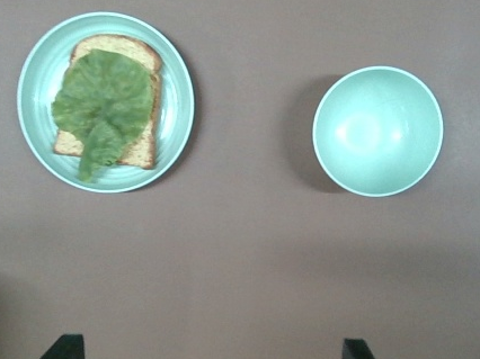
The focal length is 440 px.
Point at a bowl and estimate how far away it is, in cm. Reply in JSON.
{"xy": [379, 119], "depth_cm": 49.5}
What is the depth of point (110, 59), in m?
0.47
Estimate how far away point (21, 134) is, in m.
0.52
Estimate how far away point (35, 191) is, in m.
0.53
